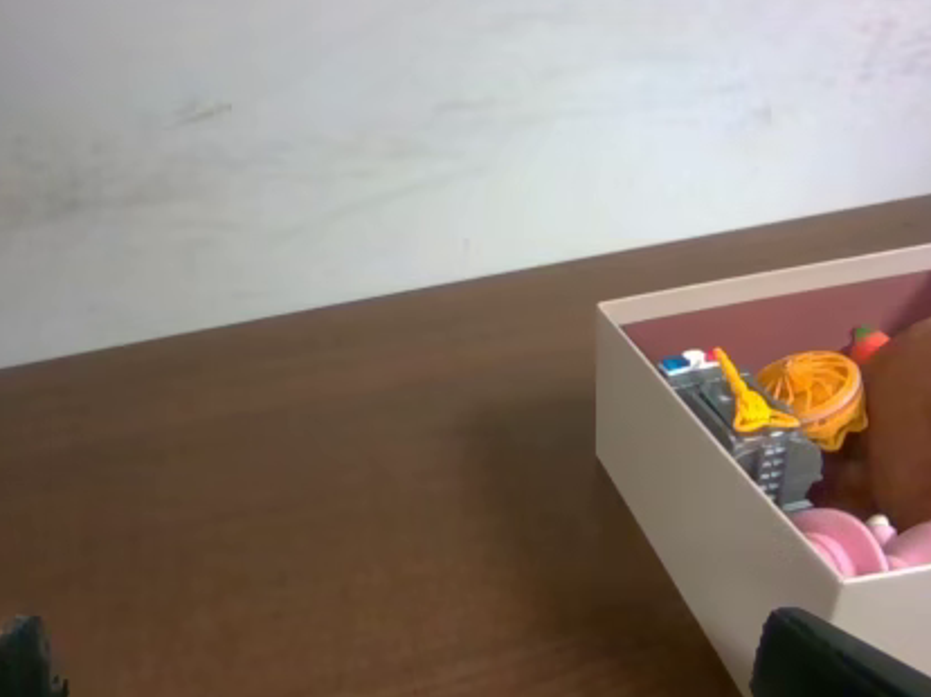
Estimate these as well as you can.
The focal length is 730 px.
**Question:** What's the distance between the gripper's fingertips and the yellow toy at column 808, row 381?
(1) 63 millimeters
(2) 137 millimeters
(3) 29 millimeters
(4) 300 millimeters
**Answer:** (4)

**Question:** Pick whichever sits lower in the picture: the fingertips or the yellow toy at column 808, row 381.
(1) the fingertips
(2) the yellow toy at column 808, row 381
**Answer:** (1)

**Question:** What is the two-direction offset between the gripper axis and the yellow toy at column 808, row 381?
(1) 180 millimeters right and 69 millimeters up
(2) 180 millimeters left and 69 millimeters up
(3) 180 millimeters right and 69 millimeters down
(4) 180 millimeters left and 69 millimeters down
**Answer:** (3)

